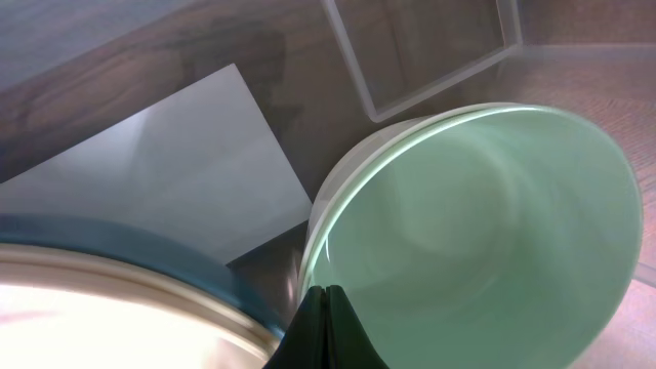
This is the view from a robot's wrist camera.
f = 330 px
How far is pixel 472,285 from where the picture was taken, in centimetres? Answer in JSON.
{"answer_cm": 16}

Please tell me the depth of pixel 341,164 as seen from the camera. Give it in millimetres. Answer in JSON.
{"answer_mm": 143}

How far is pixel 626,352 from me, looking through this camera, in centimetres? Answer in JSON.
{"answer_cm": 26}

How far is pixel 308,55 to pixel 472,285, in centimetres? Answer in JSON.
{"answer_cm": 13}

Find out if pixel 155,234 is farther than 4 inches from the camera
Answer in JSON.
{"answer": true}

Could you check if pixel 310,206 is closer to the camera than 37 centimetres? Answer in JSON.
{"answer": true}

